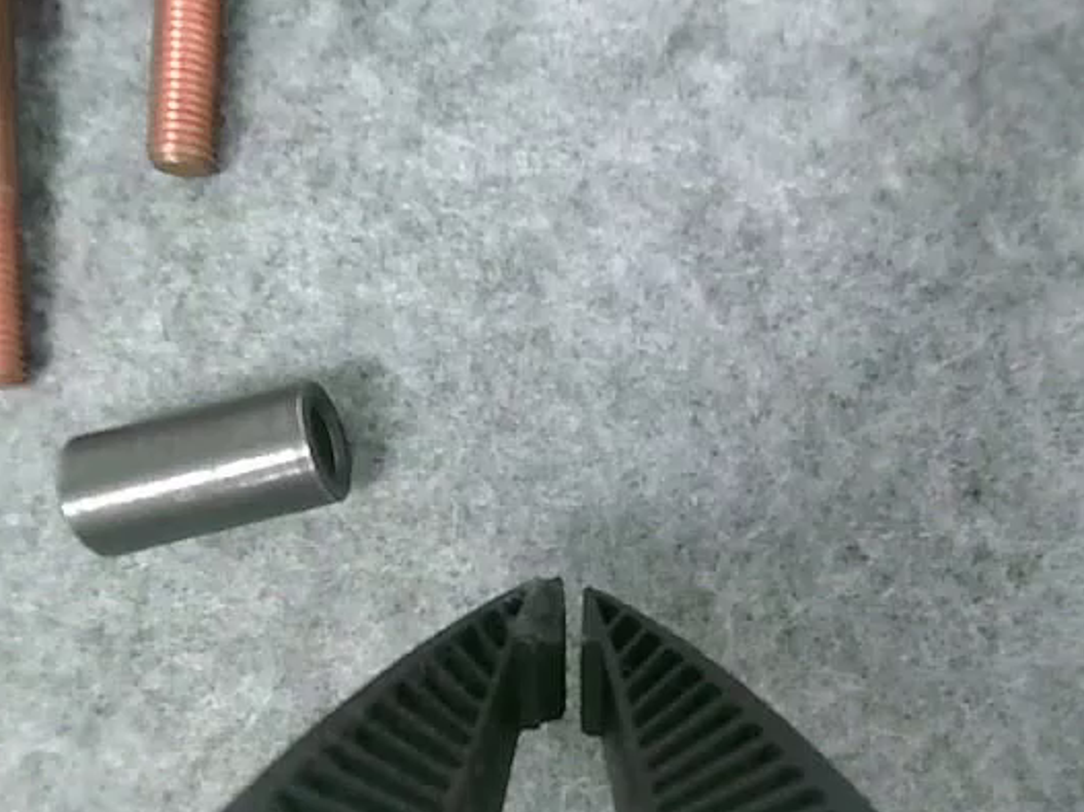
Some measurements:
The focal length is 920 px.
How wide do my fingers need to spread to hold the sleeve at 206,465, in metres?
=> 0.017 metres
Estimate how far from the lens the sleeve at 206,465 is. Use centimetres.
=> 12.5 centimetres
